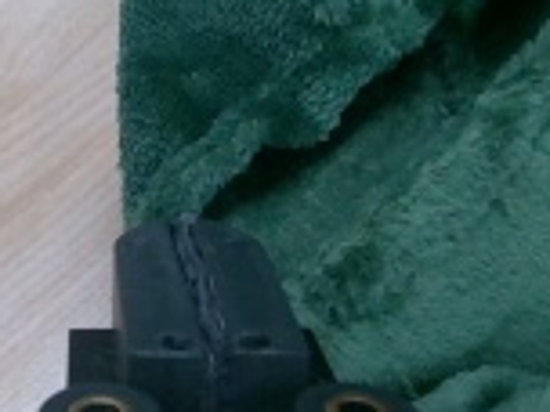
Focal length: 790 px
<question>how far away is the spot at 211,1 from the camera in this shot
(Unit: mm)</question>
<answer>Looks like 122 mm.</answer>
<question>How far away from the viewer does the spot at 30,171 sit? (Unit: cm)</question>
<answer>Around 19.9 cm.</answer>
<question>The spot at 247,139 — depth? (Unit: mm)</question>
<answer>It's about 114 mm away.</answer>
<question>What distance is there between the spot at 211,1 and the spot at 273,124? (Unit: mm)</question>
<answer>Straight line: 23 mm.</answer>
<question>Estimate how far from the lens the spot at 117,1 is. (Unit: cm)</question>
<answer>About 22.9 cm from the camera.</answer>
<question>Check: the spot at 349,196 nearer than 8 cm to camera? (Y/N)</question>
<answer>N</answer>
